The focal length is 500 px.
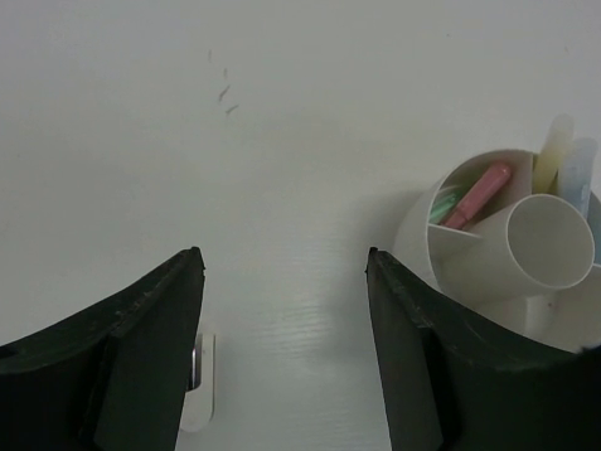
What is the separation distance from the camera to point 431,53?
48.0cm

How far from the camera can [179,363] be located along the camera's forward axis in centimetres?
12.4

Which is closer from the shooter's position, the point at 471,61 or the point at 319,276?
the point at 319,276

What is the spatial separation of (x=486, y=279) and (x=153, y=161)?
274 mm

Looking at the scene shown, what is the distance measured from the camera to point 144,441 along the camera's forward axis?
0.327ft

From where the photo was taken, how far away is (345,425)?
37.3 cm

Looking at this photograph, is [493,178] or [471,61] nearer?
[493,178]

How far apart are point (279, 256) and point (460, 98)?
9.34 inches

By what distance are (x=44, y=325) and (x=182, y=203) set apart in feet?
0.44

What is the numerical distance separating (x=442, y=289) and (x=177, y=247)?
0.693ft

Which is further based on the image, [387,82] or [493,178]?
[387,82]

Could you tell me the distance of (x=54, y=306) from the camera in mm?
365

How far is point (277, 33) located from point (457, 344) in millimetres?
433

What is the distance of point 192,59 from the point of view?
43.8cm

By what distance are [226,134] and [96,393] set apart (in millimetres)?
363

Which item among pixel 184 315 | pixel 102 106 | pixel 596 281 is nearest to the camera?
pixel 184 315

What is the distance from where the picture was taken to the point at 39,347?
79mm

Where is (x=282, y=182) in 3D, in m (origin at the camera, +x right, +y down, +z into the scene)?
(-0.015, -0.037, 0.419)

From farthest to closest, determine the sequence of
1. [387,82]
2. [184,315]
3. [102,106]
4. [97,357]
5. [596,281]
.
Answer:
[387,82] → [102,106] → [596,281] → [184,315] → [97,357]

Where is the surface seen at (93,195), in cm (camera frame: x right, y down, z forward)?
(-16.4, -2.4, 39.1)

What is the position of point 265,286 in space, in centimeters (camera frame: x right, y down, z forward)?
(-2.8, 4.8, 39.2)

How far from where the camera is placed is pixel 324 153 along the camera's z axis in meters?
0.43

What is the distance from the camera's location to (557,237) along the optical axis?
1.091ft
